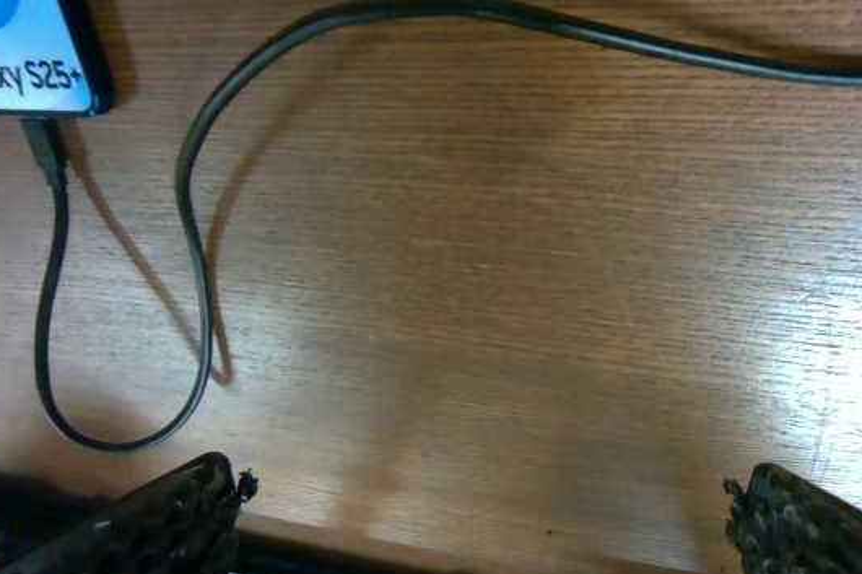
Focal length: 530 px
Relative to the claw's center line in the wrist camera, how far up or down is the phone? Round it. Use a full sentence. The vertical component of the phone's offset from the gripper axis, in the wrist image, is 6 cm up.
would 9 cm of forward travel leave the gripper short of the phone
Reply YES or NO. YES
Sideways, where's the phone compared to the fingertips? Round it. Use a full sentence. Centering the tool tip on the phone calls for a sideways translation of 15 cm to the left.
